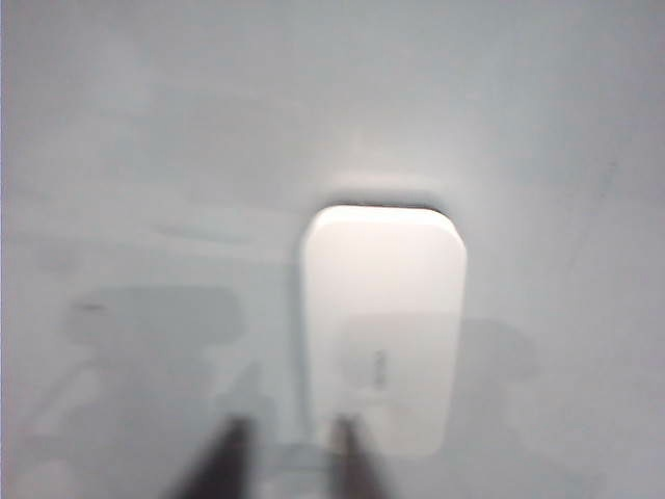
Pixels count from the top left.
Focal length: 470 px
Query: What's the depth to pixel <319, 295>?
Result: approximately 20 cm
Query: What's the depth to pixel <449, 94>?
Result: approximately 17 cm
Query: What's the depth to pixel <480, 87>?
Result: approximately 17 cm
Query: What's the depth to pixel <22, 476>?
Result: approximately 30 cm
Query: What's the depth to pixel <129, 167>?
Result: approximately 19 cm
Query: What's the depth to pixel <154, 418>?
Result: approximately 27 cm
